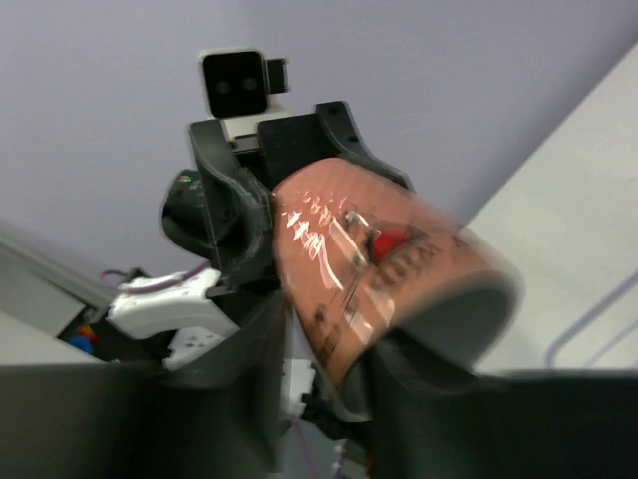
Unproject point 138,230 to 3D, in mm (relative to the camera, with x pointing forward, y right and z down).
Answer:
(747, -362, -30)

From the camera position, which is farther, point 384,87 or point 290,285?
point 384,87

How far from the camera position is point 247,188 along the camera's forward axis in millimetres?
172

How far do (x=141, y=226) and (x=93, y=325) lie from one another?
1.039 ft

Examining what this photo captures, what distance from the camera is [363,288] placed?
10.8 cm

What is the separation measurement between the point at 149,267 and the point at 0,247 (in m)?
0.271

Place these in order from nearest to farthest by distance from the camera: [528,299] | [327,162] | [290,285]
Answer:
1. [290,285]
2. [327,162]
3. [528,299]

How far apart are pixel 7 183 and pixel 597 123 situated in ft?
3.290

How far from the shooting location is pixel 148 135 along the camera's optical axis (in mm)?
682

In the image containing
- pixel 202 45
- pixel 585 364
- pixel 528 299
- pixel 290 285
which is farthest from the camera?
pixel 202 45

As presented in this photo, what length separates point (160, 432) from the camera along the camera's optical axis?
0.044 m

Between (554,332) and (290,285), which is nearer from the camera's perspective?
(290,285)

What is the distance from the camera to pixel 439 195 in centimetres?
75.0

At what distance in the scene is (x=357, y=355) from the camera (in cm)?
10.2

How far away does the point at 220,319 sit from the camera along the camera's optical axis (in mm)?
411

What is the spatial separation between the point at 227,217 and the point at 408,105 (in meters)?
0.551

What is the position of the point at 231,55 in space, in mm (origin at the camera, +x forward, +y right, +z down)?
(248, -61, -121)

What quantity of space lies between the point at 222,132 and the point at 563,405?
222mm

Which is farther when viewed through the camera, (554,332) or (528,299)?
(528,299)

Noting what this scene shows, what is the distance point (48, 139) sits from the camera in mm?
673

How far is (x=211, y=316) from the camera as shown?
1.349ft

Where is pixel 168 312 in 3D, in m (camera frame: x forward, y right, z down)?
(0.432, -0.175, 0.074)

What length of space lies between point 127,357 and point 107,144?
0.391 metres
